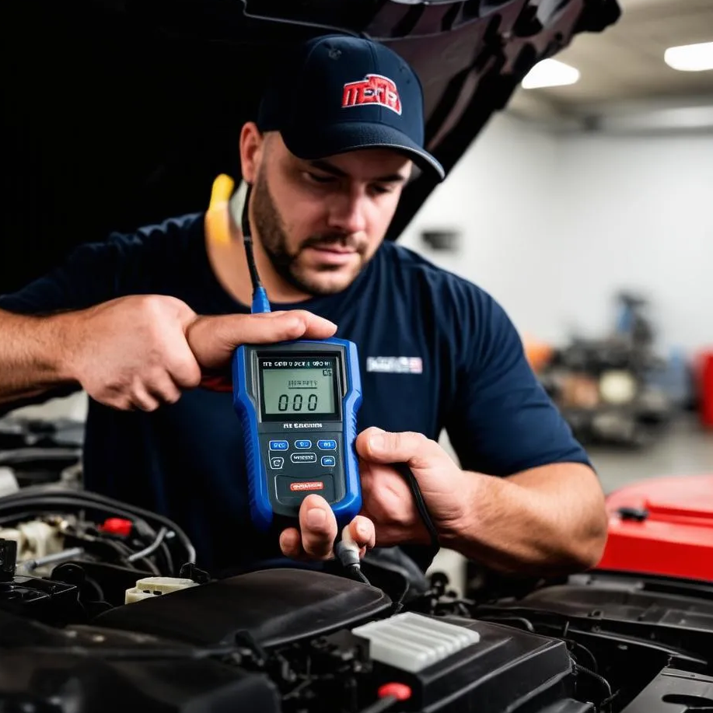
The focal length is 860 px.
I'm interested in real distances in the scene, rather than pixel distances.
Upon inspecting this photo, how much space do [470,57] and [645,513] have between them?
2.51 ft

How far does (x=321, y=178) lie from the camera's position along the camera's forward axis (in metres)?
1.22

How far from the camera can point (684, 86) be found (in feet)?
20.3

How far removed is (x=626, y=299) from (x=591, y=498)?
674 cm

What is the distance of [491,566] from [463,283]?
50 centimetres

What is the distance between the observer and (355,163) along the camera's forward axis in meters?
1.19

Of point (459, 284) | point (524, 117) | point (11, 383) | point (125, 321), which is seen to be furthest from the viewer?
point (524, 117)

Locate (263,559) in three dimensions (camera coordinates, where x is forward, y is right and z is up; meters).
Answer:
(1.24, -0.13, -0.29)

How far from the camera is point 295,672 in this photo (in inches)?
23.5

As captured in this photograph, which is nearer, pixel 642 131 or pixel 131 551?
pixel 131 551

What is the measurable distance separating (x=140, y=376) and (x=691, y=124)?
23.4 feet

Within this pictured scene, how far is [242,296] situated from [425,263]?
1.12ft

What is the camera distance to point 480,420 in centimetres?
133

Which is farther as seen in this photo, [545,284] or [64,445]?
[545,284]

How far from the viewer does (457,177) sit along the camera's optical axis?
6.18 metres

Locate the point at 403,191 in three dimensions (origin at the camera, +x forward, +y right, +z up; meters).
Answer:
(1.55, 0.08, 0.30)

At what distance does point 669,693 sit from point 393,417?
2.18 feet

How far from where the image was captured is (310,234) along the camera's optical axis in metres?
1.25

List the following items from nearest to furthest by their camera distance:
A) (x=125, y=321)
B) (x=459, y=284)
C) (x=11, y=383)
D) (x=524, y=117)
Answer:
(x=125, y=321), (x=11, y=383), (x=459, y=284), (x=524, y=117)

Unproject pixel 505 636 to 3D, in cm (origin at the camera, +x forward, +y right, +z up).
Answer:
(66, 11, -21)

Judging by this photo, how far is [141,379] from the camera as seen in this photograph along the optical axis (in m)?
0.86

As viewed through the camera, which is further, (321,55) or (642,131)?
(642,131)

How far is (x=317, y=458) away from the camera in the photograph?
0.89m
